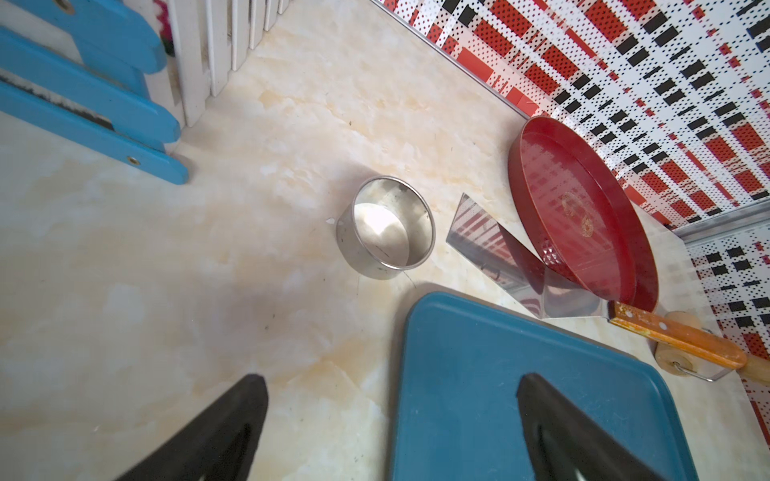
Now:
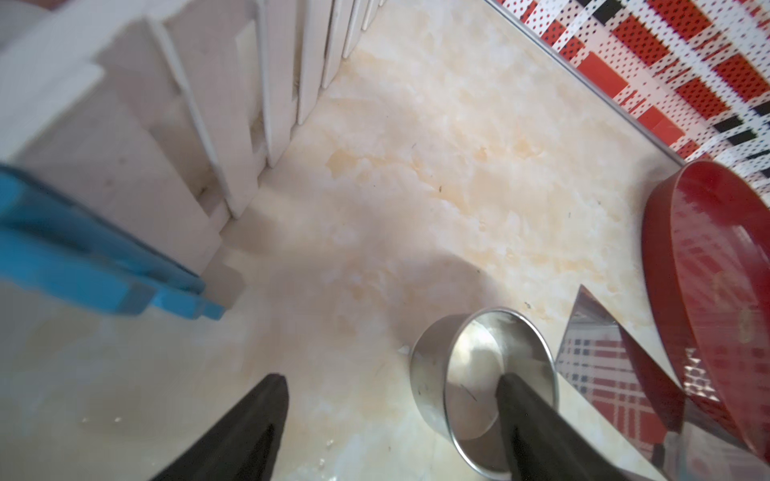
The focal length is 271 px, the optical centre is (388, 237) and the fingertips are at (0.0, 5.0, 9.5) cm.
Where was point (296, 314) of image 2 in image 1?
[243, 192]
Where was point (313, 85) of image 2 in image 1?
[242, 41]
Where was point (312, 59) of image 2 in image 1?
[240, 19]
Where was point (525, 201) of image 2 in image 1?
[416, 137]
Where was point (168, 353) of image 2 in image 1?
[144, 206]
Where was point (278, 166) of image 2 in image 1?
[219, 97]
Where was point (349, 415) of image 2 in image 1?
[291, 257]
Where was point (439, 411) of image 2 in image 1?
[355, 243]
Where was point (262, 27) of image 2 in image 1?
out of view
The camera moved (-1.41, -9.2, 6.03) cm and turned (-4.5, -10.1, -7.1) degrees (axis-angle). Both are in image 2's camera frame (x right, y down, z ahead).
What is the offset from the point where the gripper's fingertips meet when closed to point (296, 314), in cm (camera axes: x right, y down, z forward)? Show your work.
Match in image 1: (243, 192)
Lens distortion: small
Without the rotation = (243, 192) rotated by (4.5, 10.1, 7.1) degrees = (305, 160)
Disparity in y = 160 - 314 = -154 px
Pixels from centre = 160 - 237 = -77 px
Depth = (focal length · move down - pixels from centre · move ahead) / disparity = (271 · (-9.2) - (-77) · 6.03) / (-154) = (-2493.2 - (-464.31)) / (-154) = -2028.89 / (-154) = 13.2 cm
Right of the camera ≈ -4.5 cm
Down from the camera ≈ 3.5 cm
Offset = (right, down, depth) - fingertips = (-4.5, 3.5, 13.2) - (0.0, 5.0, 9.5) = (-4.5, -1.5, 3.7) cm
Between the fingers? no
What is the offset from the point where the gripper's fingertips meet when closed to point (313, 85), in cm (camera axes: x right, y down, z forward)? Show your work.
Match in image 1: (242, 41)
Lens distortion: small, but non-square pixels can throw off triangulation
Depth ≈ 15.1 cm
Right of the camera ≈ -4.2 cm
Down from the camera ≈ -8.0 cm
Offset = (right, down, depth) - fingertips = (-4.2, -8.0, 15.1) - (0.0, 5.0, 9.5) = (-4.2, -13.0, 5.6) cm
Between the fingers? no
